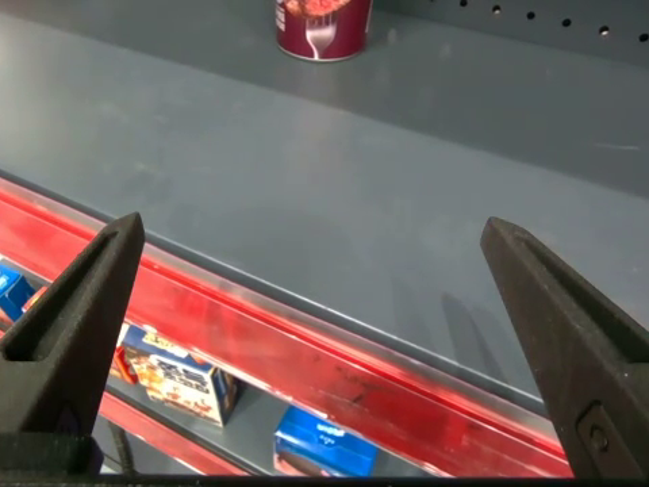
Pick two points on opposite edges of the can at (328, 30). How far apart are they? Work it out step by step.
True size ≈ 6.2 cm
Edges: (277, 30), (367, 30)
Apparent size = 367 - 277 = 90 px
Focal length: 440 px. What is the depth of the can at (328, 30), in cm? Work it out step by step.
Depth = focal length · true size / apparent size = 440 · 6.2 / 90 = 30.3 cm
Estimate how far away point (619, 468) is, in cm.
7.2
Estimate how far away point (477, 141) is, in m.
0.243
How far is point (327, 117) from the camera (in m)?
0.258
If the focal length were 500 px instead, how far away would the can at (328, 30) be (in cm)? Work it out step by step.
Depth = focal length · true size / apparent size = 500 · 6.2 / 90 = 34.4 cm
